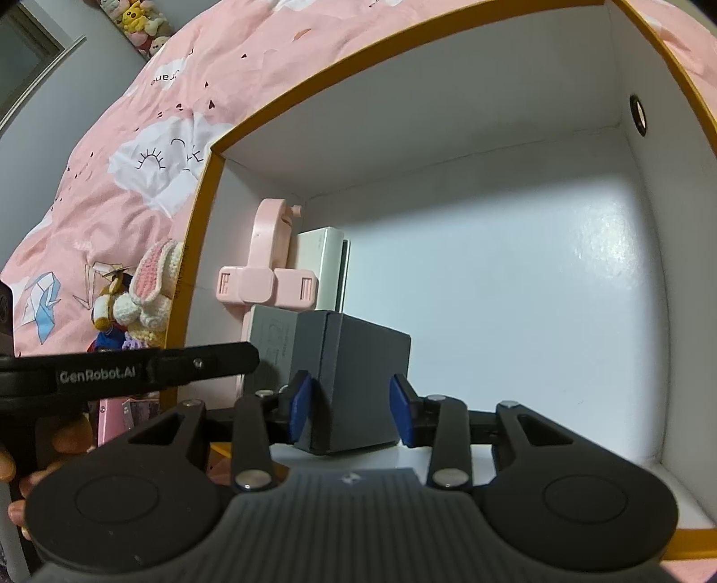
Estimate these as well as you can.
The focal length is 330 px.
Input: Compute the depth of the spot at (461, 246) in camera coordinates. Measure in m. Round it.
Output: 0.22
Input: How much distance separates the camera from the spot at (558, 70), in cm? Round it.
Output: 13
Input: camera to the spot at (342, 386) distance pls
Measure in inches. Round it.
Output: 6
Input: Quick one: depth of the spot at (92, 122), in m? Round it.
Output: 1.20
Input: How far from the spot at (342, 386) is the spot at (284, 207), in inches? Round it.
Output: 6
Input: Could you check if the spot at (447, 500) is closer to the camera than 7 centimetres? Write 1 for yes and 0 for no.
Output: 1
